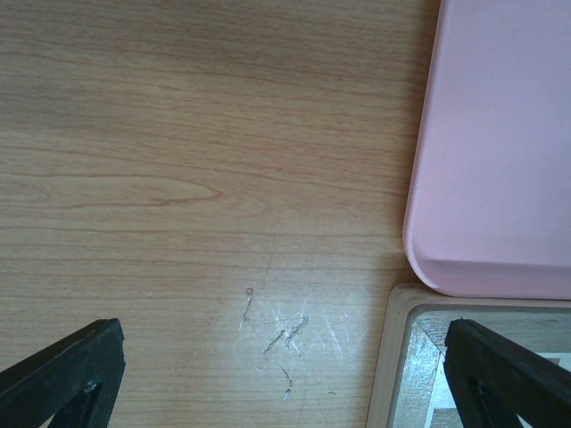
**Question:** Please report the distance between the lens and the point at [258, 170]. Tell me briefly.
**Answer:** It's roughly 0.159 m from the lens.

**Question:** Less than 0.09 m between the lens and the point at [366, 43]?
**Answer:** no

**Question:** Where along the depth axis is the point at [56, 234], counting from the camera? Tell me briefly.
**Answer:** I'd estimate 0.159 m.

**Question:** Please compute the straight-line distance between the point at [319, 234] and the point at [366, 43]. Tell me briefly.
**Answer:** About 0.088 m apart.

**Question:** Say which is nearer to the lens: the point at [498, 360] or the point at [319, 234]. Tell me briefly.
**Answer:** It looks like the point at [498, 360] is nearer.

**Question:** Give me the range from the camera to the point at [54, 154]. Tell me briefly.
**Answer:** 0.149 m.

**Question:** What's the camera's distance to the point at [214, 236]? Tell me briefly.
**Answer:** I'd estimate 0.165 m.

